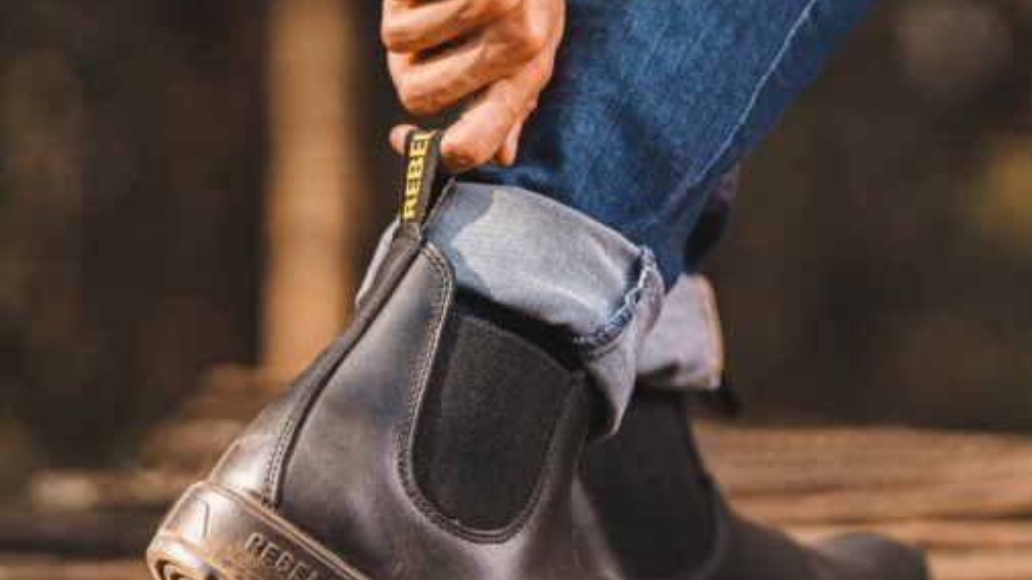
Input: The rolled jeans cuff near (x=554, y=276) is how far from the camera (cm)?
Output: 117.2
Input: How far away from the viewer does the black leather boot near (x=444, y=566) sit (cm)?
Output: 117.4
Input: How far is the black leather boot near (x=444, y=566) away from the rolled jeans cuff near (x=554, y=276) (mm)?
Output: 131
